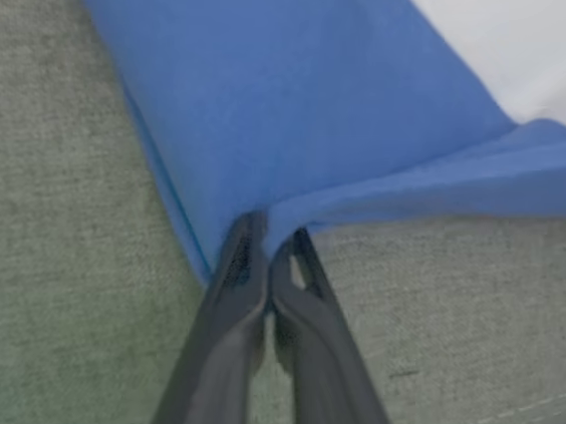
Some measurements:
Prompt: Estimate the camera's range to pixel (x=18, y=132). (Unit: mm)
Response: Depth: 93 millimeters.

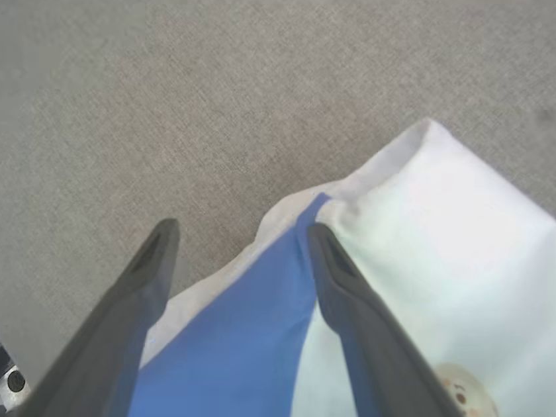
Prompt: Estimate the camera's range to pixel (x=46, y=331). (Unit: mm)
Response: Depth: 184 millimeters.

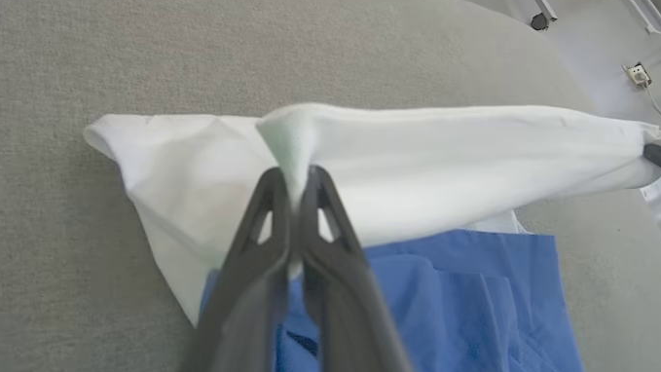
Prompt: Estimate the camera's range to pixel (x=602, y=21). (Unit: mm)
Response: Depth: 2149 millimeters.

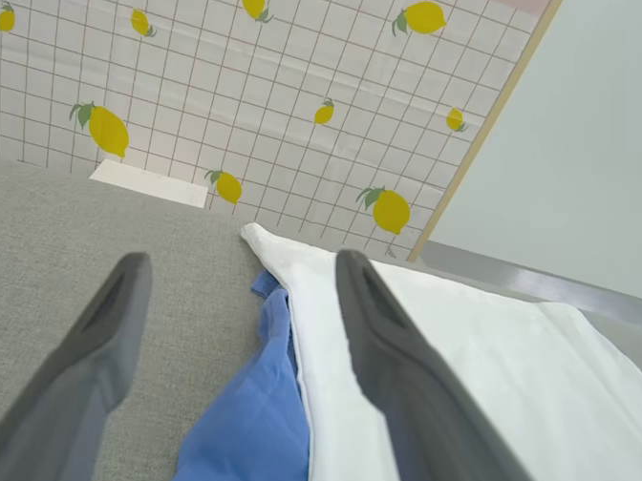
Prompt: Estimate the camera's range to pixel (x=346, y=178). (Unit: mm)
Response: Depth: 929 millimeters.

